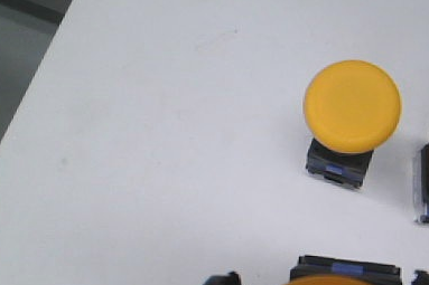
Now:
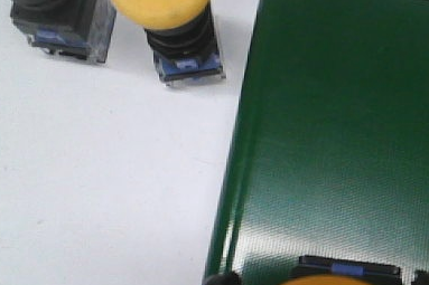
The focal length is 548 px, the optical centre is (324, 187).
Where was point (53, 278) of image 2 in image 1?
out of view
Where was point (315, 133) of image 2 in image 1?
out of view
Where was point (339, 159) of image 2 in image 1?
out of view
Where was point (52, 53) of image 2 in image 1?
[316, 174]
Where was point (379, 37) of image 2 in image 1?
out of view
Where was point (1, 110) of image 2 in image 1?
[262, 219]
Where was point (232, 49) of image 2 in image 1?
out of view
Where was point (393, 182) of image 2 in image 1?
out of view
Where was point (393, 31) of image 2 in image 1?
out of view
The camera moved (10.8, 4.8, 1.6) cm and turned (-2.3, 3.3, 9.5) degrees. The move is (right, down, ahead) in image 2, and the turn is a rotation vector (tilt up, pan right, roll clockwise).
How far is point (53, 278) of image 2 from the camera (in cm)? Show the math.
Same point in image 1: out of view, so can't triangulate
Depth: about 25.3 cm
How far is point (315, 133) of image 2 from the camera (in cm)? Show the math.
Same point in image 1: out of view, so can't triangulate
Depth: about 19.9 cm
